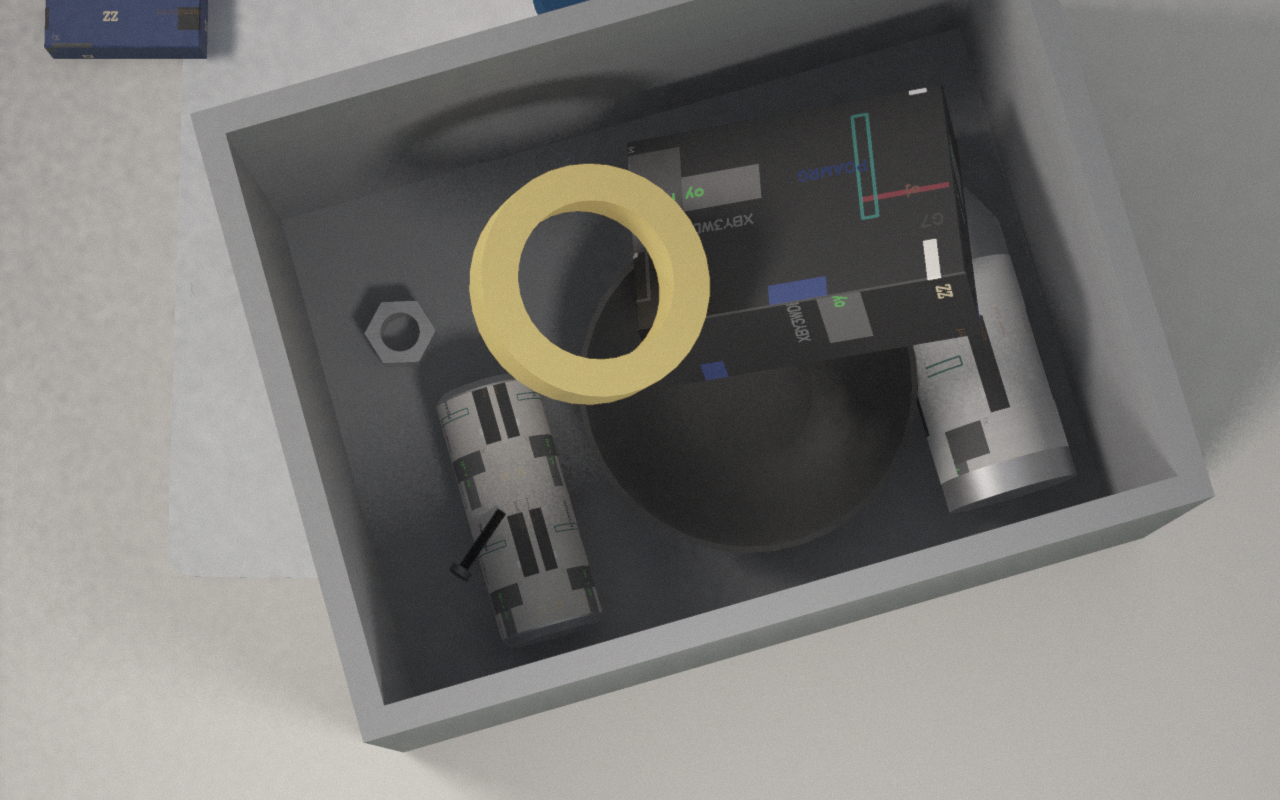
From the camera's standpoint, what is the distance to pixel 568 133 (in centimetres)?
167.6

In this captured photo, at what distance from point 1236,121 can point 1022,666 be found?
0.311m

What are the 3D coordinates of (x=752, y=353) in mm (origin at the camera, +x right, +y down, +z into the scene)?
(55, -23, 1554)

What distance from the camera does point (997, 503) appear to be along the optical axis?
1.662 m

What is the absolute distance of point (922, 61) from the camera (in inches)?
66.63

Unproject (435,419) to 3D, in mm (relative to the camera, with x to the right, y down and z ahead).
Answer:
(-107, 10, 1670)

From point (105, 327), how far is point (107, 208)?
0.064m

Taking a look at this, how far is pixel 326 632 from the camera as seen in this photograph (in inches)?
65.33

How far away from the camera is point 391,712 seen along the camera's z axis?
56.45 inches

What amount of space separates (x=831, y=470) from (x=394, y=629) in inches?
9.45

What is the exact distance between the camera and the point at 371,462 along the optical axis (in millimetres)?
1667

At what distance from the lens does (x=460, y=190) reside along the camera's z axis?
1685 millimetres

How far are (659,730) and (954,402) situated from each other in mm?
230

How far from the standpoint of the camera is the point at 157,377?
1.677 m

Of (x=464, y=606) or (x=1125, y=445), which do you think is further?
(x=464, y=606)

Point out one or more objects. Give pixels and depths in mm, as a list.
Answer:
- can [533, 502]: 1612 mm
